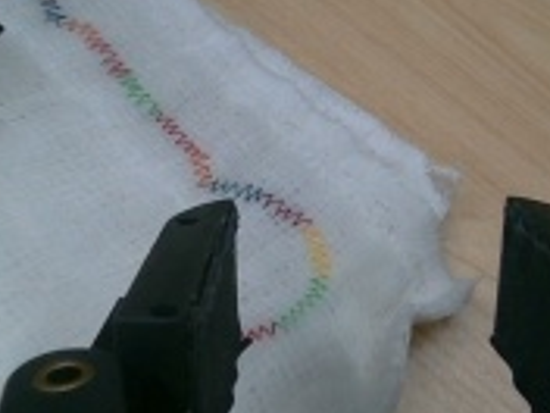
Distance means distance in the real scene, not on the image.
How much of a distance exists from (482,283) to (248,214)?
58 millimetres

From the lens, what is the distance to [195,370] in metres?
0.070

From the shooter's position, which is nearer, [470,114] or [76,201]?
[76,201]

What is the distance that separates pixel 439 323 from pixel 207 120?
72mm

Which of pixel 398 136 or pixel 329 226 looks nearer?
pixel 329 226

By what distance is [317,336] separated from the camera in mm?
127

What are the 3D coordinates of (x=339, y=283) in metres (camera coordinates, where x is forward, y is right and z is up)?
(0.140, 0.013, -0.016)

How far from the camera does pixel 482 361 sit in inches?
5.89

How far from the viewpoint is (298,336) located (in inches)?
5.03

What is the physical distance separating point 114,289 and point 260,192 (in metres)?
0.038

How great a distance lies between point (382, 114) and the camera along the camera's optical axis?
18.1cm

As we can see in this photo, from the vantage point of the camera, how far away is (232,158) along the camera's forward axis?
0.525 feet

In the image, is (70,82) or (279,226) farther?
(70,82)

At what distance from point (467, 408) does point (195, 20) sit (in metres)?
0.115

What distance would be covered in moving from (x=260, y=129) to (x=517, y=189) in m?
0.068

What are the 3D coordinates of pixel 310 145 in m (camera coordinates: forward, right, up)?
(0.161, 0.009, 0.014)

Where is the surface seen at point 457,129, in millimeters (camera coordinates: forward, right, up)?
(180, 49, 21)

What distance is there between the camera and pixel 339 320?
13.4cm

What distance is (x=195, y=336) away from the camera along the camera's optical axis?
0.230 ft

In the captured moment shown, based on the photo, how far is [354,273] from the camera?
14.6 centimetres

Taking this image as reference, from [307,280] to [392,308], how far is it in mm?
20
